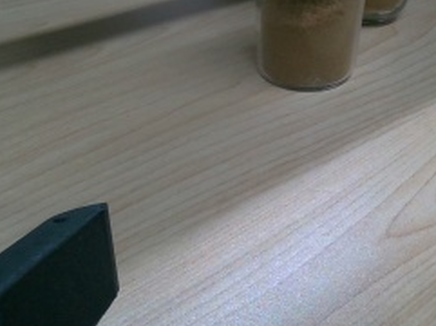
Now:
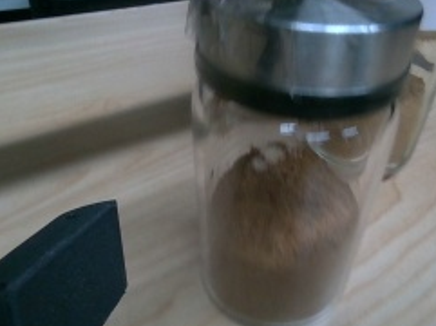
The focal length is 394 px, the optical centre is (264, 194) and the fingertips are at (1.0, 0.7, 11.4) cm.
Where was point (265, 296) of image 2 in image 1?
[300, 52]
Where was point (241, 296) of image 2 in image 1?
[284, 58]
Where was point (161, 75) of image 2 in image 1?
out of view
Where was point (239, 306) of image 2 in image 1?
[283, 71]
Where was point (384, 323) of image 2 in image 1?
[380, 88]
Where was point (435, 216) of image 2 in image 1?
[422, 41]
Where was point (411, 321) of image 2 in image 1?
[398, 87]
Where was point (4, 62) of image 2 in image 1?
out of view
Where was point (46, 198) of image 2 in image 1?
[145, 40]
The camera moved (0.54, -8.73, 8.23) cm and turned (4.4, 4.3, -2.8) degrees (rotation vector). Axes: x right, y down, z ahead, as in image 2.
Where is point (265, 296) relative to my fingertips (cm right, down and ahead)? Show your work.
Match in image 1: (300, 52)
Lens distortion: small
With the camera's turn undone = (300, 52) rotated by (-4.4, -4.3, 2.8) degrees = (276, 87)
Disparity in y = 87 - 296 = -209 px
Pixels from centre = 87 - 194 = -107 px
Depth = (focal length × move down - pixels from centre × move ahead) / disparity = (394 × (-8.73) - (-107) × 8.23) / (-209) = (-3439.62 - (-880.61)) / (-209) = -2559.01 / (-209) = 12.2 cm
Right of the camera = (x - centre x) × depth / focal length = (265 - 264) × 12.2 / 394 = 0.0 cm
Down from the camera = (y - centre y) × depth / focal length = (296 - 194) × 12.2 / 394 = 3.2 cm
From the fingertips = (right, down, depth) - fingertips = (0.0, 3.2, 12.2) - (1.0, 0.7, 11.4) = (-1.0, 2.5, 0.8) cm
Between the fingers? no
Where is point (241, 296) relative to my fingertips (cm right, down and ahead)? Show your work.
Match in image 1: (284, 58)
Lens distortion: small
With the camera's turn undone = (284, 58) rotated by (-4.4, -4.3, 2.8) degrees = (260, 92)
Disparity in y = 92 - 296 = -204 px
Pixels from centre = 92 - 194 = -102 px
Depth = (focal length × move down - pixels from centre × move ahead) / disparity = (394 × (-8.73) - (-102) × 8.23) / (-204) = (-3439.62 - (-839.46)) / (-204) = -2600.16 / (-204) = 12.7 cm
Right of the camera = (x - centre x) × depth / focal length = (241 - 264) × 12.7 / 394 = -0.7 cm
Down from the camera = (y - centre y) × depth / focal length = (296 - 194) × 12.7 / 394 = 3.3 cm
From the fingertips = (right, down, depth) - fingertips = (-0.7, 3.3, 12.7) - (1.0, 0.7, 11.4) = (-1.7, 2.6, 1.3) cm
Between the fingers? no
